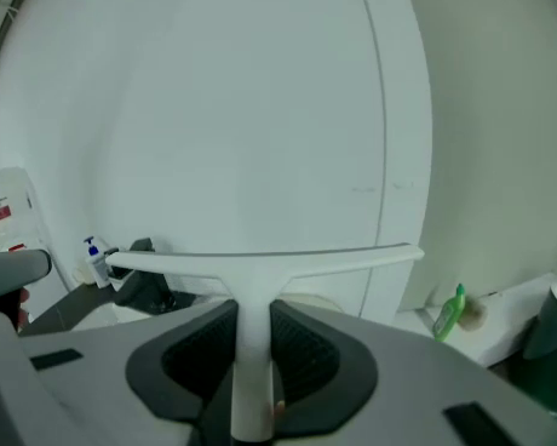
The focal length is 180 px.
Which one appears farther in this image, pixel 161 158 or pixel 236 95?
pixel 161 158

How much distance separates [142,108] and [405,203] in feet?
1.889

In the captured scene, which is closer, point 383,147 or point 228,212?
point 383,147

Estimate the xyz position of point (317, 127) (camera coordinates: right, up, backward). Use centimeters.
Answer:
(7.0, 15.9, -28.4)

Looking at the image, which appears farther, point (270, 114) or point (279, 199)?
point (279, 199)

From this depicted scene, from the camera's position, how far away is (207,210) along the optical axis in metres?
0.365

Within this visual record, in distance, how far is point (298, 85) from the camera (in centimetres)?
25.7

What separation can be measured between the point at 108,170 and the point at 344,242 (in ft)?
2.009

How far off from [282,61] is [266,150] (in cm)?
16.1

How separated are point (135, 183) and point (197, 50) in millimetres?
337

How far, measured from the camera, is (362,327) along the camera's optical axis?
0.264 feet

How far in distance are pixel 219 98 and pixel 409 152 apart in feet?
1.164

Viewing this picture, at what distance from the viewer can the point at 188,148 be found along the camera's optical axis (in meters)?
0.316

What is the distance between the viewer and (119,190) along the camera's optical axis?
0.372 metres

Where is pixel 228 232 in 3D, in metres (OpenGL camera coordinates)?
(-0.107, -0.021, -0.381)

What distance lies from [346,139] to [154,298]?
1.865ft

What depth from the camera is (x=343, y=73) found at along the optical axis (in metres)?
0.242

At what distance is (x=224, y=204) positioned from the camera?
1.167ft

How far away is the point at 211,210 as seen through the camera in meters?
0.364

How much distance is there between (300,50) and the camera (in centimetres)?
23.1

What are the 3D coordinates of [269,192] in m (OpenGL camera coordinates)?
(-0.016, 0.058, -0.337)
